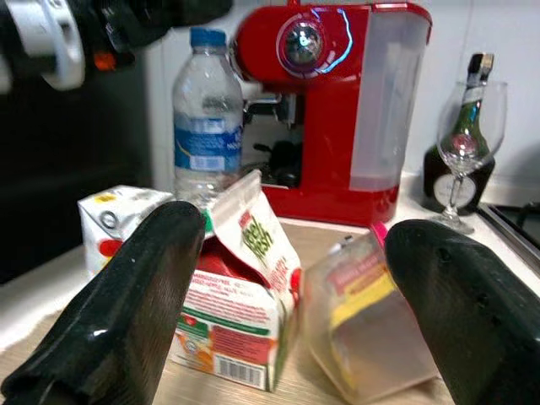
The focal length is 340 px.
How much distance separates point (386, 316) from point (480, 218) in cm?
42.7

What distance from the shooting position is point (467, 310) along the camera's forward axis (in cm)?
6.6

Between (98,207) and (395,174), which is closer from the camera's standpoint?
(98,207)

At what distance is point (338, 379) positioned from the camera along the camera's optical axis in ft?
0.58

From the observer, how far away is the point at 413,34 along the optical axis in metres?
0.40

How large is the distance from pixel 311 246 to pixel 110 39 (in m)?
0.28

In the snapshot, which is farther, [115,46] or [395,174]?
[395,174]

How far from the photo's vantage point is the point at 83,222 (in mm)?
199

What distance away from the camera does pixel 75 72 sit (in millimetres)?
185

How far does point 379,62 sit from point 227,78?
21.3 cm

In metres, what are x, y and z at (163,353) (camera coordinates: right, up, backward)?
(-0.023, -0.034, -0.075)

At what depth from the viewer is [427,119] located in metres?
0.57

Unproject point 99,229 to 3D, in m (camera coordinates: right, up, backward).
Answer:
(-0.098, -0.018, -0.198)

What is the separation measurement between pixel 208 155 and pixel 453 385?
0.23 meters

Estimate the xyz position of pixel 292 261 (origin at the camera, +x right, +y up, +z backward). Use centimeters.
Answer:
(1.6, -4.1, -22.2)

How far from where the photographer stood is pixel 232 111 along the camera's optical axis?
0.28m

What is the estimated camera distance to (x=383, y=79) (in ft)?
1.32

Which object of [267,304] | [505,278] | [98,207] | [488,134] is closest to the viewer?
[505,278]

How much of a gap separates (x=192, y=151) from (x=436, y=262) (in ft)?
0.75

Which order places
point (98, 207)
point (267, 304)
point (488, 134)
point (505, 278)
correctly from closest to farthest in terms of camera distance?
1. point (505, 278)
2. point (267, 304)
3. point (98, 207)
4. point (488, 134)

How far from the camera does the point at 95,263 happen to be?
0.21 m

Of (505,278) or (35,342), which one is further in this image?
(35,342)

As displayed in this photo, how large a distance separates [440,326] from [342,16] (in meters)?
0.39
